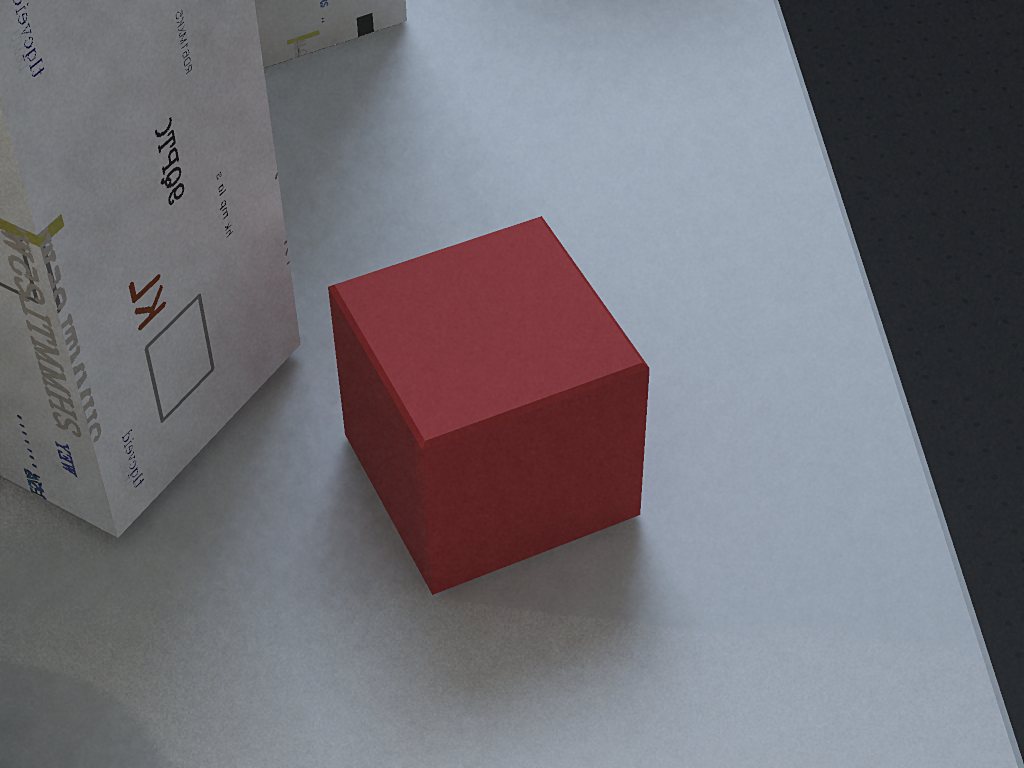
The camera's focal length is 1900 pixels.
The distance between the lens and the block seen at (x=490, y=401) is 36cm.
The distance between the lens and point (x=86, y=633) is 38cm.
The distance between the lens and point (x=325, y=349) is 43cm.
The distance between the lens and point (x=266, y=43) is 49cm.
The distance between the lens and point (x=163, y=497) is 40cm.
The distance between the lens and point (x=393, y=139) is 48cm.
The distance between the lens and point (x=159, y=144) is 35cm.
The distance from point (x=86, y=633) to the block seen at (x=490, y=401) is 10cm.
